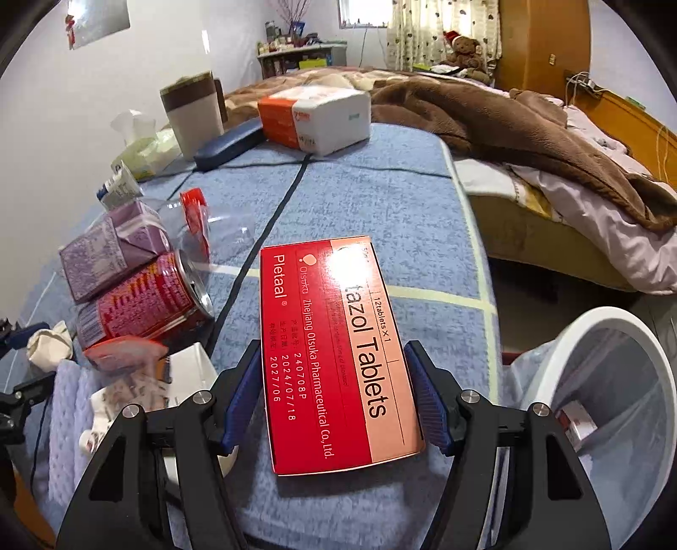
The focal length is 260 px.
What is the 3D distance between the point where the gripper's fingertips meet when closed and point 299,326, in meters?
0.03

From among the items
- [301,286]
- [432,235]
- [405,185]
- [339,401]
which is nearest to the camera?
[339,401]

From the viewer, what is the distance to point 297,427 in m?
0.08

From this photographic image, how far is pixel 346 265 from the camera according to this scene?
12.5cm

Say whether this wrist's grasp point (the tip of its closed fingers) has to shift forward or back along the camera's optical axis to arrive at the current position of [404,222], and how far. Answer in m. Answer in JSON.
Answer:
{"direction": "forward", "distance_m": 0.064}

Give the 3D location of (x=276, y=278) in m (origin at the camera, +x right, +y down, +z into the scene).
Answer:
(-0.026, -0.002, 0.121)

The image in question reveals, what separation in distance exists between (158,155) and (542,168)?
73.2cm

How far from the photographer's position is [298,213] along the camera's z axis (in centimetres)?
20.9

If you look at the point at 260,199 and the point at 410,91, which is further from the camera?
the point at 410,91

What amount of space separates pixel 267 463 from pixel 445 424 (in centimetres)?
8.5

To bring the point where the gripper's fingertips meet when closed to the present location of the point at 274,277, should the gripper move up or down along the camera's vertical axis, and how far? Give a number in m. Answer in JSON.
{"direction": "up", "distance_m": 0.038}

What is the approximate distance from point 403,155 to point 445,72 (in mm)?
2093

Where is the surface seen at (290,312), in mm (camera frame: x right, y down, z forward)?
(-18, 14, 111)

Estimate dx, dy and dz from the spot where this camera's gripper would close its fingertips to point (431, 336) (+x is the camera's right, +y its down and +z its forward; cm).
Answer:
(5.3, -0.7, 0.3)

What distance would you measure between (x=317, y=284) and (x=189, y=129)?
0.35m

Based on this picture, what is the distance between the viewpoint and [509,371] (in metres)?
0.18

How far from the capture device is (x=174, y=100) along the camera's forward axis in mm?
252

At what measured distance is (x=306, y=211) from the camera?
0.688 feet

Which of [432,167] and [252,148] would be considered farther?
[252,148]

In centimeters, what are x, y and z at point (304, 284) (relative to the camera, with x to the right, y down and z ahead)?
(-1.2, 0.1, 11.9)

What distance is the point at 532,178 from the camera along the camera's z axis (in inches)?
15.85

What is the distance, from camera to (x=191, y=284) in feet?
0.41

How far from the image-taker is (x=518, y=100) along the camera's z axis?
0.56m

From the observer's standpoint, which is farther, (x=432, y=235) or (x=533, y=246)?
(x=533, y=246)

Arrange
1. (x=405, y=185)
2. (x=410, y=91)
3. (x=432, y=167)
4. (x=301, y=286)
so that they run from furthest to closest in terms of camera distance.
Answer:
1. (x=410, y=91)
2. (x=432, y=167)
3. (x=405, y=185)
4. (x=301, y=286)

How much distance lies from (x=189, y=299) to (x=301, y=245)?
0.07m

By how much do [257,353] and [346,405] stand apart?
4.2 cm
